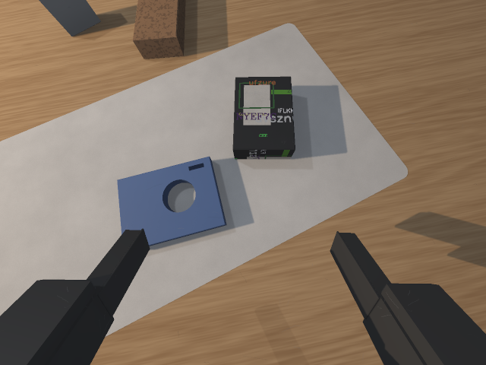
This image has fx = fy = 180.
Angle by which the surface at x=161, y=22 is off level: 0°
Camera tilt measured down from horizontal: 75°
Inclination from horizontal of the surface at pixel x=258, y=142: 0°
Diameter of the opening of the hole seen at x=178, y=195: 30 millimeters
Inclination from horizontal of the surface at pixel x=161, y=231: 0°
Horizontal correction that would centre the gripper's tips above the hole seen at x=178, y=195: 69 millimeters
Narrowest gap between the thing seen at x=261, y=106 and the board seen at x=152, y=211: 23 millimeters
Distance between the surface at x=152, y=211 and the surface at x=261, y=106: 140 millimeters
